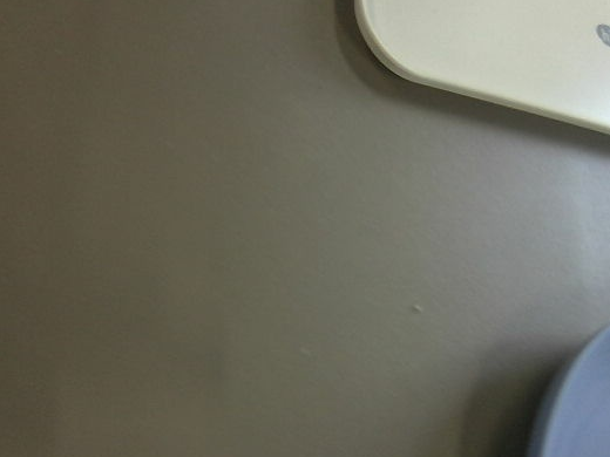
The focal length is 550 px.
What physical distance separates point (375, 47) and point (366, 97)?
29mm

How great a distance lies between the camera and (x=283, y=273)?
0.835 ft

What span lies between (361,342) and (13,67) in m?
0.19

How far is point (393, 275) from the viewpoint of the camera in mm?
277

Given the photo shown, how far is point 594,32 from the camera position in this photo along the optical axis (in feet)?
1.27

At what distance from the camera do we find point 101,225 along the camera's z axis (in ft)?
0.75

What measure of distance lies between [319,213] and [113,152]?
0.322ft

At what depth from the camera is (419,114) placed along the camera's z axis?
30.8 cm

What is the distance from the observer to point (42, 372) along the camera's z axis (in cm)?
20.8

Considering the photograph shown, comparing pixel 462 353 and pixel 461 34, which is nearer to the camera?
pixel 462 353

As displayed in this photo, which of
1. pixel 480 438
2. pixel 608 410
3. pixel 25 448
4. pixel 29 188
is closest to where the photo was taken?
pixel 25 448

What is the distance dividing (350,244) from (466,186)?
0.278 ft

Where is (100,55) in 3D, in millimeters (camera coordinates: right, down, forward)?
(-90, -76, 246)

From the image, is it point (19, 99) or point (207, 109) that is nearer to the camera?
point (19, 99)

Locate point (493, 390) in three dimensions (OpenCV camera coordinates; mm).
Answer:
(100, 86, 285)

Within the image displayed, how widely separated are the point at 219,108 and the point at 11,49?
0.291ft

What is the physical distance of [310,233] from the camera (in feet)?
0.87

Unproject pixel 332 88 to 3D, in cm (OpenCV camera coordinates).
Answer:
(1.5, -7.4, 29.0)

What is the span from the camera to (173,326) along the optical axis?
23.0 centimetres

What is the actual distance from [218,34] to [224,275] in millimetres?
119

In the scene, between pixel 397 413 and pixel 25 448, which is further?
pixel 397 413

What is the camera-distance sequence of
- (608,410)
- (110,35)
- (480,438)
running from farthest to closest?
1. (608,410)
2. (480,438)
3. (110,35)

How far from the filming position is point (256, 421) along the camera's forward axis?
0.768 ft
